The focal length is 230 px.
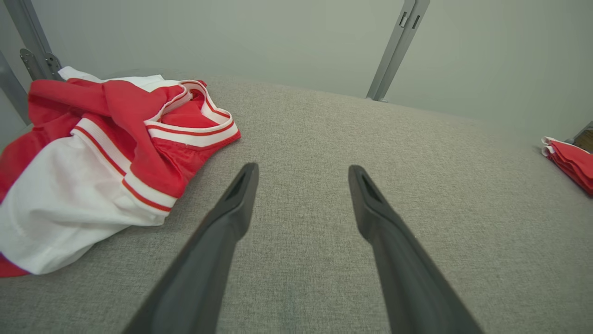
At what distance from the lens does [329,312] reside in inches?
6.33

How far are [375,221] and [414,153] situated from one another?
26.8 cm

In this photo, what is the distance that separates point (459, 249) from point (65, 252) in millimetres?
318

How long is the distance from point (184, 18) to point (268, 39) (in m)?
0.21

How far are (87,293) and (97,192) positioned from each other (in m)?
0.07

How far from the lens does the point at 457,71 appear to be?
0.69 metres

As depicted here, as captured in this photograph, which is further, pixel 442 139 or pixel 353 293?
pixel 442 139

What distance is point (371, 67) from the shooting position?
67.5cm

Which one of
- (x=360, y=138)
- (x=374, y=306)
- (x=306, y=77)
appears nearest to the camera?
(x=374, y=306)

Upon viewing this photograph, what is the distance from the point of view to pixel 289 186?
229mm

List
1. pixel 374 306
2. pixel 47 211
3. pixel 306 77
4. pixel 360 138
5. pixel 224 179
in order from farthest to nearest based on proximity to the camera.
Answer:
1. pixel 306 77
2. pixel 360 138
3. pixel 224 179
4. pixel 374 306
5. pixel 47 211

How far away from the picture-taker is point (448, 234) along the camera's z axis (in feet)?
0.73

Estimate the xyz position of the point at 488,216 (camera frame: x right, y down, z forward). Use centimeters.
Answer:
(22.2, 6.3, 24.8)

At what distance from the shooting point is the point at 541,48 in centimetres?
63.0

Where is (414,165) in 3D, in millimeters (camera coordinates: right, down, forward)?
(156, 7, 290)

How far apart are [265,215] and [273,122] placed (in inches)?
5.66

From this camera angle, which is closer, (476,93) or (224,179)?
(224,179)

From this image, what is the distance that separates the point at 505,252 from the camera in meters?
0.22

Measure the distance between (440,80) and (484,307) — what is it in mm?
721

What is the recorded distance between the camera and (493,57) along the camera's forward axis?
0.66m

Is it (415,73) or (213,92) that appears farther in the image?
(415,73)

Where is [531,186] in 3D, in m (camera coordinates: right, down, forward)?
(0.338, 0.037, 0.304)

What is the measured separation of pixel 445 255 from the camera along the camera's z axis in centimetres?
20.6
